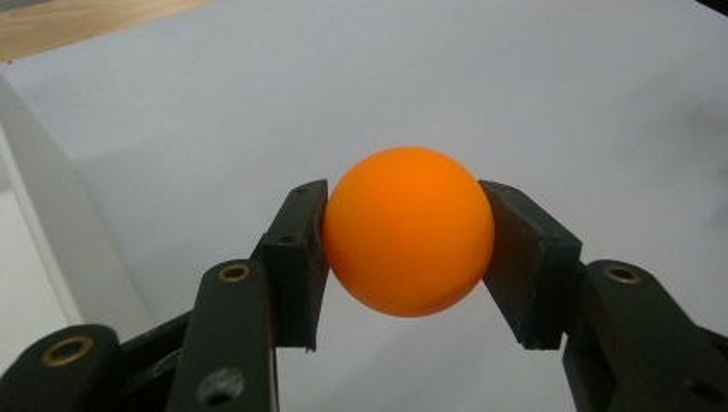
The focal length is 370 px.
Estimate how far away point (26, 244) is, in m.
0.199
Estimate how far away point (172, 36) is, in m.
0.305
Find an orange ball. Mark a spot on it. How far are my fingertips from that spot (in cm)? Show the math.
Where the fingertips would meet: pixel (397, 212), depth ≈ 11.2 cm
Orange ball: pixel (407, 217), depth ≈ 8.2 cm
Ahead = object depth − fingertip depth = 8.2 − 11.2 = -3.0 cm
Right of the fingertips ≈ 0.0 cm
Down from the fingertips ≈ 0.0 cm
Total distance = √(ahead² + right² + down²) = √((-3.0)² + 0.0² + 0.0²) = 3.0 cm
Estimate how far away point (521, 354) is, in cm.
19.4
